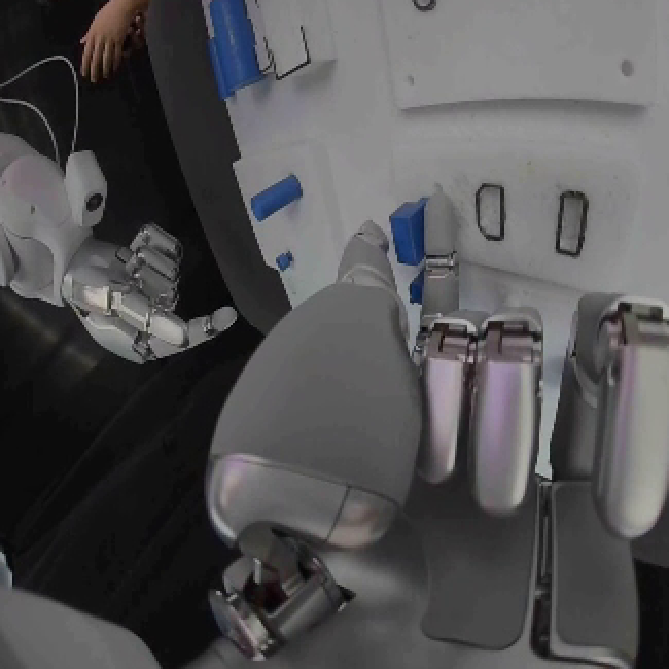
From the viewpoint of this photo, the surface at 270,36 is 14 cm away.
From the viewpoint of this photo, the surface at 192,81 is 31 cm away.
From the viewpoint of this photo, the surface at 581,83 is 5 cm away.
From the viewpoint of this photo, the surface at 210,180 is 40 cm away.
From the viewpoint of this photo, the surface at 332,184 is 19 cm away.
From the viewpoint of this photo, the surface at 493,97 is 8 cm away.
The surface at 254,184 sits 26 cm from the camera.
